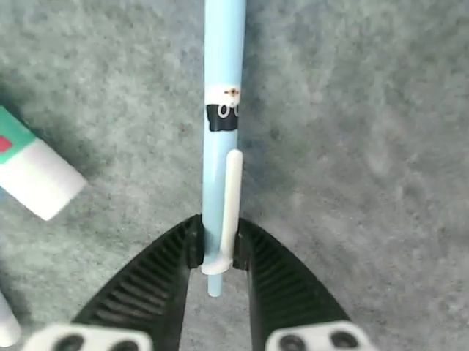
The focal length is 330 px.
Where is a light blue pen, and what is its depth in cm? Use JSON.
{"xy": [225, 14], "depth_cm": 9.0}
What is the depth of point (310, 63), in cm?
11.2
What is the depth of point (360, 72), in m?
0.112
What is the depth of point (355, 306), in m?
0.154
